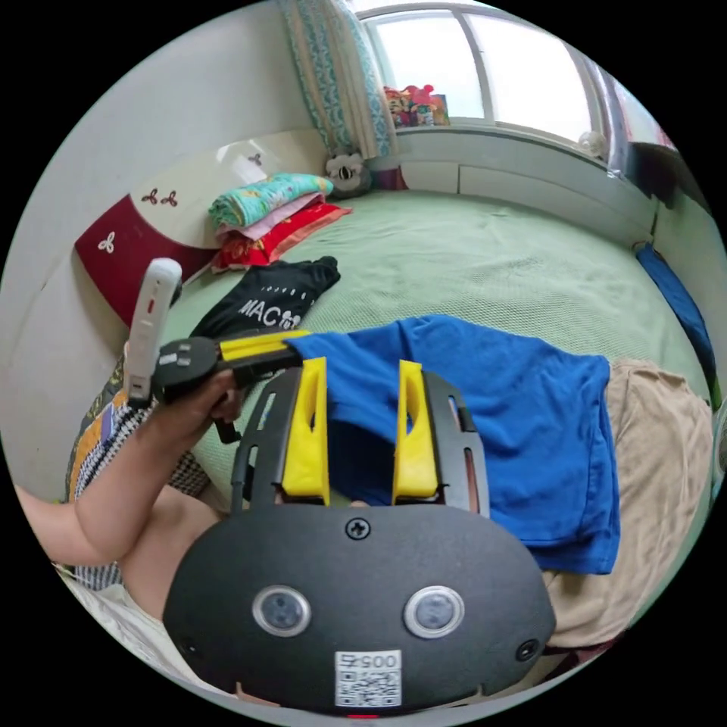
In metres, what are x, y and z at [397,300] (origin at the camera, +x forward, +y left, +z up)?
(0.433, -0.067, 0.146)

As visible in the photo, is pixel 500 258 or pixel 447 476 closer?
pixel 447 476

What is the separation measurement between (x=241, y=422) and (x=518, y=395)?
0.449 meters

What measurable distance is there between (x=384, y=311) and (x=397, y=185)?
56.83 inches

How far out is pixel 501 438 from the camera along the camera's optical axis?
231mm

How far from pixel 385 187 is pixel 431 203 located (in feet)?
1.864

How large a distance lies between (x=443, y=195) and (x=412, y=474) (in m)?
1.545

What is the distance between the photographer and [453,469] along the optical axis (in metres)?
0.064

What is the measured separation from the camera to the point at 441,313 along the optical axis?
389mm

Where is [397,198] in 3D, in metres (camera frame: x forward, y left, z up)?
(1.066, -0.192, 1.065)

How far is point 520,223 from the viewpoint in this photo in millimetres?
683

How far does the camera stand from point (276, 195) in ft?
2.272

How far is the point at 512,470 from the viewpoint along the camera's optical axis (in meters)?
0.210

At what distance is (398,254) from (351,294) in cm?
22.3

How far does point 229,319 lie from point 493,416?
555mm

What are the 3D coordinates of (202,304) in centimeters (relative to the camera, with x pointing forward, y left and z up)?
(67.2, 65.1, 25.8)

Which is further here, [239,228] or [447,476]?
[239,228]

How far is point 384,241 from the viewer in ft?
2.104

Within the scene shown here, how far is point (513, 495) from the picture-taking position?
0.629 feet

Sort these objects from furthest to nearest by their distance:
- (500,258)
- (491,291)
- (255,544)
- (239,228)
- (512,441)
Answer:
(239,228)
(500,258)
(491,291)
(512,441)
(255,544)

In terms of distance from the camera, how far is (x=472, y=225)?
26.71 inches

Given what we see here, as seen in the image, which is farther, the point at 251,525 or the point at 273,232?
the point at 273,232

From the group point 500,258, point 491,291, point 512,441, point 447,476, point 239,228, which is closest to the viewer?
point 447,476
